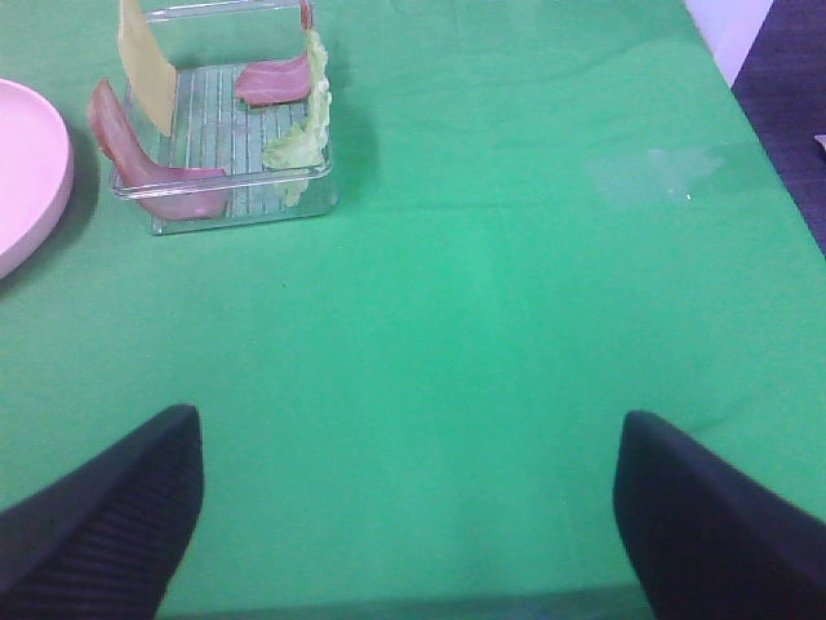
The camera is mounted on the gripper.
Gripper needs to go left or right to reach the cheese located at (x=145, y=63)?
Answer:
I'm going with left.
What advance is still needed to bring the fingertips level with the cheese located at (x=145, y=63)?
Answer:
The cheese located at (x=145, y=63) is 0.388 metres ahead.
